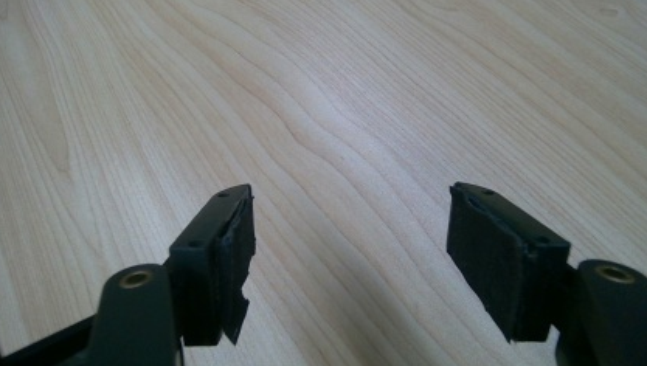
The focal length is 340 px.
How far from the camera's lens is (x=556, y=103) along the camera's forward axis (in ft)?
0.56

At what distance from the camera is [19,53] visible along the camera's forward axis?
208 millimetres

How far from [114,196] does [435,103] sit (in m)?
0.17

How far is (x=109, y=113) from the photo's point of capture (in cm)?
18.5

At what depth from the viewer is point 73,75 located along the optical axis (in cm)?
19.8

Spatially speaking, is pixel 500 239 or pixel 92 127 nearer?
pixel 500 239

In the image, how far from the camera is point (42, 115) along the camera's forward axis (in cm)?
18.7

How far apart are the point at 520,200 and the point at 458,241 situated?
0.08 metres

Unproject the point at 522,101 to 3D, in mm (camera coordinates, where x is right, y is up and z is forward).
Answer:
(103, 42, 174)

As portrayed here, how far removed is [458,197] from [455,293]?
2.49 inches

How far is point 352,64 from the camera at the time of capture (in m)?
0.19

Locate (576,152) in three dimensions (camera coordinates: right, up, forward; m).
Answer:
(0.121, 0.014, 0.161)

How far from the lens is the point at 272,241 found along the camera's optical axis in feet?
0.50

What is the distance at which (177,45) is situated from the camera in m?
0.20

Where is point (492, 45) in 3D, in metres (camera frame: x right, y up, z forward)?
(0.095, 0.077, 0.189)

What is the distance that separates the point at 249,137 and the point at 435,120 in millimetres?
96

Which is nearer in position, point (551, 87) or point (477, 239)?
point (477, 239)

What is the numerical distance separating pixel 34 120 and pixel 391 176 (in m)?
0.20

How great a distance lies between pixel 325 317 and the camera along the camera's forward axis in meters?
0.14

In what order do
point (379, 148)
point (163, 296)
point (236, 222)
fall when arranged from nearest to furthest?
point (163, 296) < point (236, 222) < point (379, 148)

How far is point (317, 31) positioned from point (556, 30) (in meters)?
0.14

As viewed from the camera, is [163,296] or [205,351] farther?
[205,351]

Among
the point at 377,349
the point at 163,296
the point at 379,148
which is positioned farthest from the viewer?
the point at 379,148
